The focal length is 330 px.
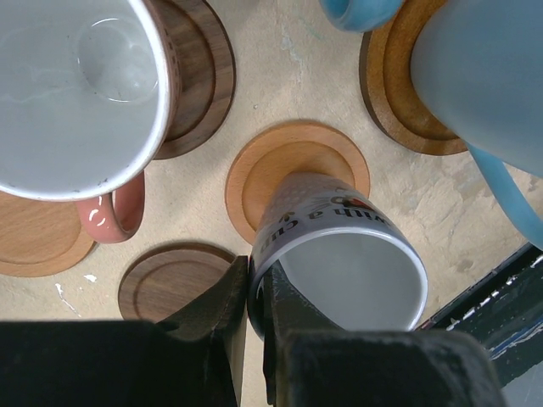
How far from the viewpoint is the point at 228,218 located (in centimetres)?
20.9

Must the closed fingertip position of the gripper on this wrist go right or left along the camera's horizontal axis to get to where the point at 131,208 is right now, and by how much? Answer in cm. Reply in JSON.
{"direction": "left", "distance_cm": 5.0}

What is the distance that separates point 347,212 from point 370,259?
46 mm

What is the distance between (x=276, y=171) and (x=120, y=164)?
10.7 cm

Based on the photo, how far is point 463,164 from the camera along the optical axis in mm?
218

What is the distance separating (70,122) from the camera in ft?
0.408

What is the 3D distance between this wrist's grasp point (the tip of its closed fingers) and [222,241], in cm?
7.3

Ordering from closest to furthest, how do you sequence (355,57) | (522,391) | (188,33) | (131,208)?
(131,208) → (188,33) → (355,57) → (522,391)

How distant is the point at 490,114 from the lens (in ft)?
0.382

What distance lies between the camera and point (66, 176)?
99 mm

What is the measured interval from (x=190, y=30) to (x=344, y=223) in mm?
119

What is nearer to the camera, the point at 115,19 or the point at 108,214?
the point at 108,214

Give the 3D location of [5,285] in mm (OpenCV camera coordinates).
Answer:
(-172, 50, 207)

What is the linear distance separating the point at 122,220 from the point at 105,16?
0.094 m

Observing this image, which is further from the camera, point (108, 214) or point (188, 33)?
point (188, 33)

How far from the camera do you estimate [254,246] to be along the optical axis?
141 millimetres

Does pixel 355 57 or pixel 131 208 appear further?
pixel 355 57

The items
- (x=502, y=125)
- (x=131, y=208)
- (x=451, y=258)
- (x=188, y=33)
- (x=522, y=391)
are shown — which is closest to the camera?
(x=502, y=125)

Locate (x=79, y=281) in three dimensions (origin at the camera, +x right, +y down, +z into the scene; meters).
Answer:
(-0.128, 0.049, 0.213)

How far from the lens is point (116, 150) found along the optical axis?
10.7 centimetres

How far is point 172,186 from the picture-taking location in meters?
0.195

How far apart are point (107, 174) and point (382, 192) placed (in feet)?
0.558

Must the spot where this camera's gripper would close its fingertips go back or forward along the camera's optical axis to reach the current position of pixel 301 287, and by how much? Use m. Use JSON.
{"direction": "forward", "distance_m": 0.021}

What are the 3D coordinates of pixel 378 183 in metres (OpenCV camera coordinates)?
(0.067, -0.015, 0.215)

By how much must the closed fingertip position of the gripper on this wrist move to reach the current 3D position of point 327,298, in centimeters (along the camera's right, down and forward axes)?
(3.4, 2.1, 1.6)

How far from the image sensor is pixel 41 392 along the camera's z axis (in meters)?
0.029
